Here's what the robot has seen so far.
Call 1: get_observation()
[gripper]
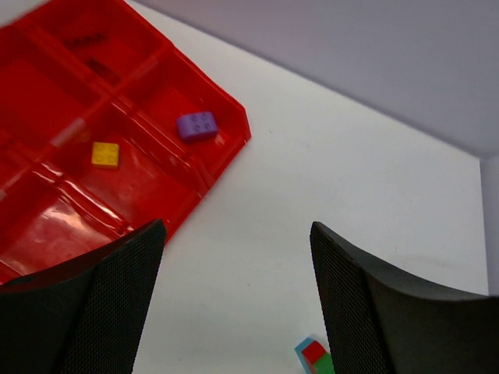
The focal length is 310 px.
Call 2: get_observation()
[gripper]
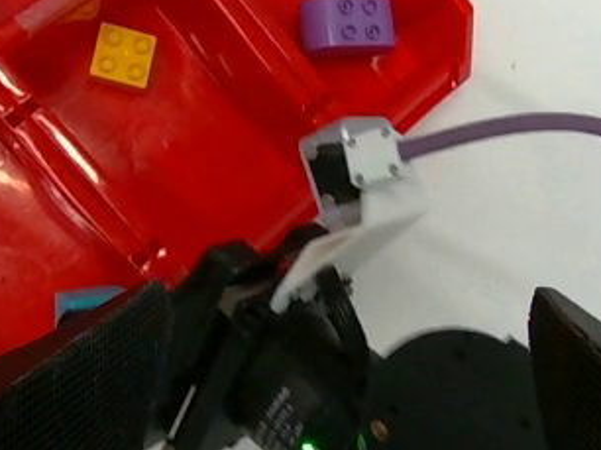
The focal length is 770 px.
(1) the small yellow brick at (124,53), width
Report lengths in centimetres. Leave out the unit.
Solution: 3.2
